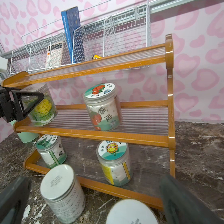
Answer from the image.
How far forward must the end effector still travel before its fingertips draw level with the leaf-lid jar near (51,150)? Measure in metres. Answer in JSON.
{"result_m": 0.273}
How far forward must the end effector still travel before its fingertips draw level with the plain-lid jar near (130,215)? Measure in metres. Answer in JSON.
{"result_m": 0.065}
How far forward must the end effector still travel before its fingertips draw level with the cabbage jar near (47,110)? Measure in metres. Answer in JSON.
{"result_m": 0.282}
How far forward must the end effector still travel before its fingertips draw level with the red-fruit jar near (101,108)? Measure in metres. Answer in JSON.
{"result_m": 0.209}
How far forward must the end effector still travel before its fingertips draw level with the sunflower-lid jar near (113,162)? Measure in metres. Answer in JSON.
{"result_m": 0.171}
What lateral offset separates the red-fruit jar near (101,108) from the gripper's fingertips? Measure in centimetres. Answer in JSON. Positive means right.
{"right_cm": 1.8}
